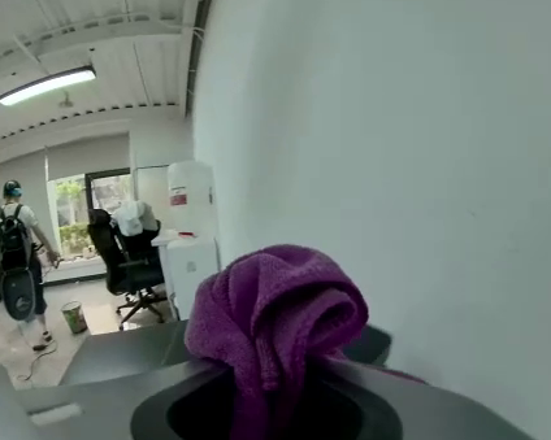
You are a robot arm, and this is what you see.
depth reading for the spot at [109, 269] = 1536 millimeters.
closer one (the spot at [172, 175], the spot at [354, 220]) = The spot at [354, 220].
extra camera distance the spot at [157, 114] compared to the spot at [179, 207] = 2126 millimeters.
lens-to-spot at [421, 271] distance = 141 millimeters.
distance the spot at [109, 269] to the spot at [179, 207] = 1235 millimeters.
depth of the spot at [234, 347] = 70 millimeters.
